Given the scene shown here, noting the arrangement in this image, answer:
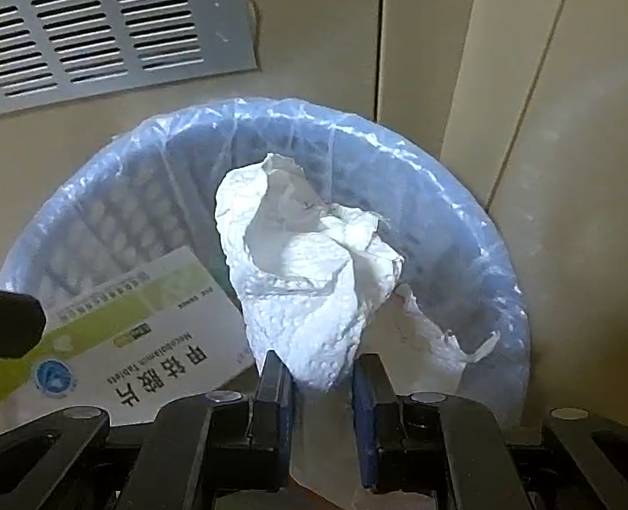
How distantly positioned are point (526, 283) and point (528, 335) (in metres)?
0.02

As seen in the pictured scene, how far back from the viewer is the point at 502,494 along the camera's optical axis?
7.0 cm

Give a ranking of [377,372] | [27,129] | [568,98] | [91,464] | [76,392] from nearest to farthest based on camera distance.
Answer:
1. [91,464]
2. [377,372]
3. [568,98]
4. [76,392]
5. [27,129]

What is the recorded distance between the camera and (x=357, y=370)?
0.416 feet

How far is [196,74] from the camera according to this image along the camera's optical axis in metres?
0.30

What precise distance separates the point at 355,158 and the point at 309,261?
0.19m

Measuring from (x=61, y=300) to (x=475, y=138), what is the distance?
22.3 centimetres

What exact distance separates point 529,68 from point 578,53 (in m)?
0.05

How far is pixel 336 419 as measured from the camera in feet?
0.44

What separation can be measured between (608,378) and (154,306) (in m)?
0.20

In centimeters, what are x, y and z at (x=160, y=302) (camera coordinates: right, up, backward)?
(-7.3, -2.3, -30.6)

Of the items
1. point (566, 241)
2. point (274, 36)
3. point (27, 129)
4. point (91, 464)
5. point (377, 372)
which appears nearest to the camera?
point (91, 464)

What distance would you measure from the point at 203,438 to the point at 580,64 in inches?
6.43

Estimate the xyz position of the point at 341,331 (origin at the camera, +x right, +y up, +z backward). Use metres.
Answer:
(0.006, -0.016, -0.133)

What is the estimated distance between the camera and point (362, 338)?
0.456 feet

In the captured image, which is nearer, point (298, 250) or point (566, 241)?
point (298, 250)

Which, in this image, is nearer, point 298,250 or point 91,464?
point 91,464

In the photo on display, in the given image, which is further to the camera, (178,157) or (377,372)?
(178,157)

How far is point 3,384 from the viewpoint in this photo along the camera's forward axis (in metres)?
0.24

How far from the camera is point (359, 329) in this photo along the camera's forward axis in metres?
0.13

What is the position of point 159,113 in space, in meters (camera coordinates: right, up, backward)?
(-0.080, 0.072, -0.324)

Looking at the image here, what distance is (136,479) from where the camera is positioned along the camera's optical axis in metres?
0.07

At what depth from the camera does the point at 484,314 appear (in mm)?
283
